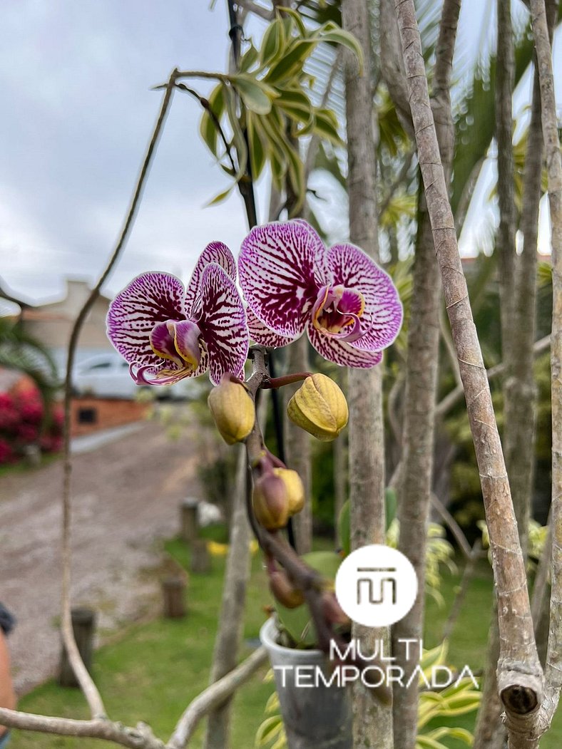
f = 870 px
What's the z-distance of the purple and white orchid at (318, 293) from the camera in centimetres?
approximately 44.5 cm
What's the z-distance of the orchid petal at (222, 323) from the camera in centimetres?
approximately 41.0 cm
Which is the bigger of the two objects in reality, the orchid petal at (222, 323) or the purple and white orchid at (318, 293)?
the purple and white orchid
